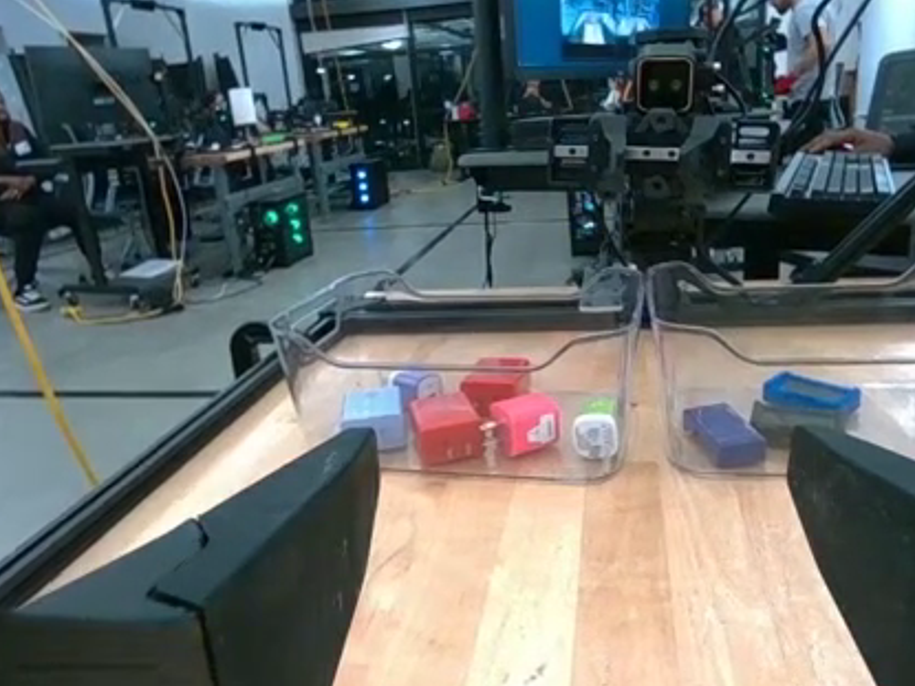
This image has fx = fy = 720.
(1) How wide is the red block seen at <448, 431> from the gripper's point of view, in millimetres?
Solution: Around 47 millimetres across.
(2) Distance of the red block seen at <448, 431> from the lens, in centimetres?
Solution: Roughly 48.8 centimetres from the viewpoint.
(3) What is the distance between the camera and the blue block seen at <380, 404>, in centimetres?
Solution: It's 48.2 centimetres away.
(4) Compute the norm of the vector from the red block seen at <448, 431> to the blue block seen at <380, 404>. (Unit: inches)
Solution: 2.0 inches or so.
